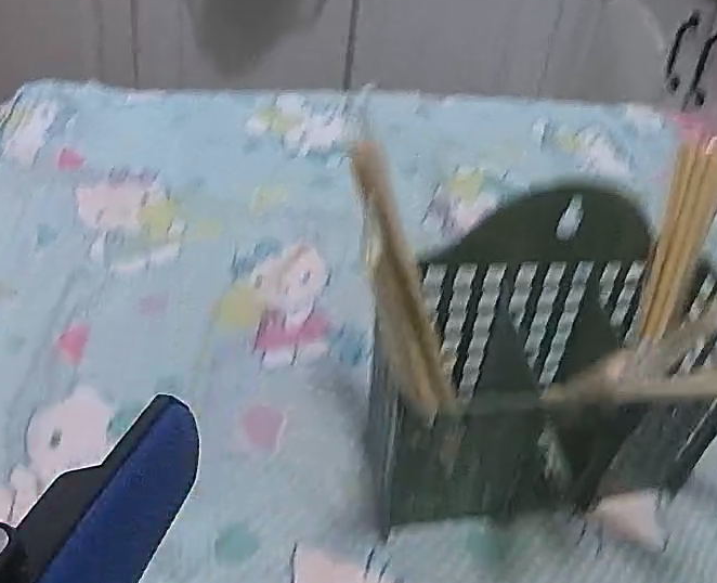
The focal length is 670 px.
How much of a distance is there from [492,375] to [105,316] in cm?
24.9

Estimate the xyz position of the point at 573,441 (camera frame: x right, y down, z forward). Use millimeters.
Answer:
(97, 71, 291)

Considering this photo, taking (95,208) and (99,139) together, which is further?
(99,139)

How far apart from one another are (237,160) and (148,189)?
8.4 centimetres

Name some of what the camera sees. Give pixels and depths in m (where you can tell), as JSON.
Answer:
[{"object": "desk", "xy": [116, 293], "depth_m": 0.431}, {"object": "dark green holder", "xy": [549, 379]}]

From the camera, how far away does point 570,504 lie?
33.7 centimetres

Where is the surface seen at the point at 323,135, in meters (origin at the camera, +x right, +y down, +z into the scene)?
(-0.034, -0.142, 0.607)

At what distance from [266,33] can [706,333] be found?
1.05 metres

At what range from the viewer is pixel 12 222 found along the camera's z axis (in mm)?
473

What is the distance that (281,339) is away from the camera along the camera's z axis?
0.41 metres

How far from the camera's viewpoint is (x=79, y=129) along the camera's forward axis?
1.860 feet

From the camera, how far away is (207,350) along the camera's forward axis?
0.40 metres

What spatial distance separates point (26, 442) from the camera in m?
0.34

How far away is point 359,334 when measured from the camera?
0.42 metres

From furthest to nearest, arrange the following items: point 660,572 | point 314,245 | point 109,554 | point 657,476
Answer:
point 314,245
point 657,476
point 660,572
point 109,554

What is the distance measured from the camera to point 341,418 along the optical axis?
0.38 meters

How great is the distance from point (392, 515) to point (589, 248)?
0.528 ft

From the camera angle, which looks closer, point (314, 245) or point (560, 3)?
point (314, 245)
